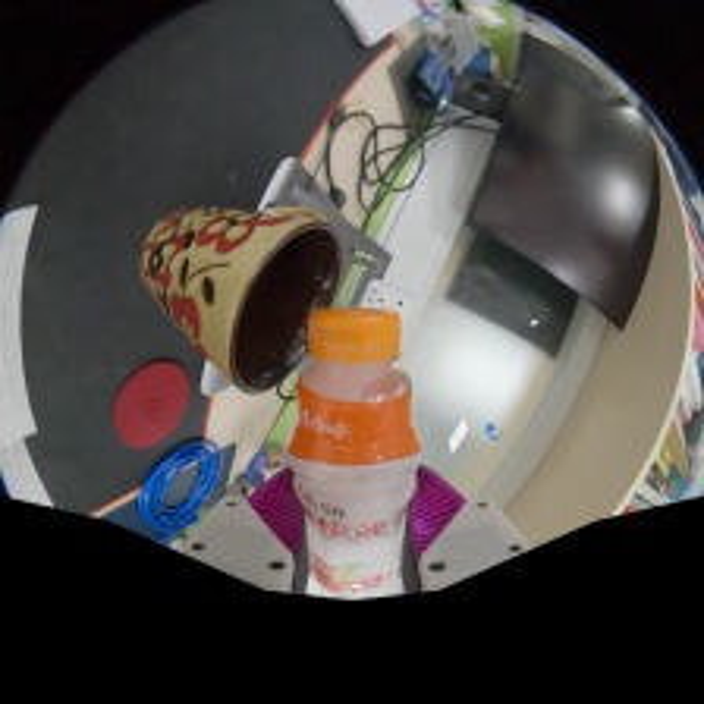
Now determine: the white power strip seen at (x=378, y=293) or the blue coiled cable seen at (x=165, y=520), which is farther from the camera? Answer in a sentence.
That would be the white power strip.
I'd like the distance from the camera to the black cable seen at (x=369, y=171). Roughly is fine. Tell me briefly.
About 33 centimetres.
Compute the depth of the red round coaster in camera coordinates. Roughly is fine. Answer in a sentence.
I'd say 17 centimetres.
